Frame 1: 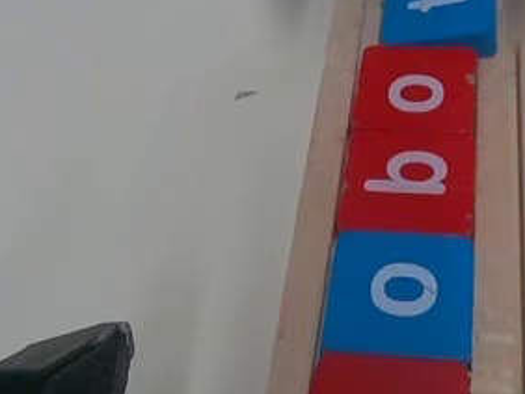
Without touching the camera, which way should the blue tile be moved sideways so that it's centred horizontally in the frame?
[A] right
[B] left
[B] left
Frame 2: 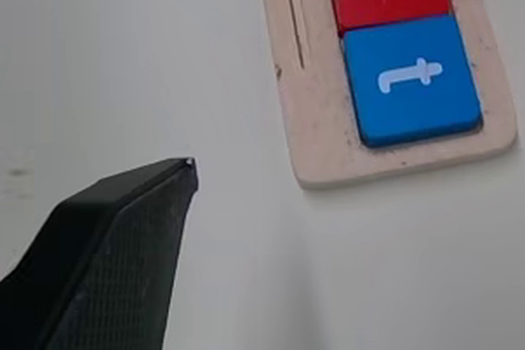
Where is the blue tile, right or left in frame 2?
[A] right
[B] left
[A] right
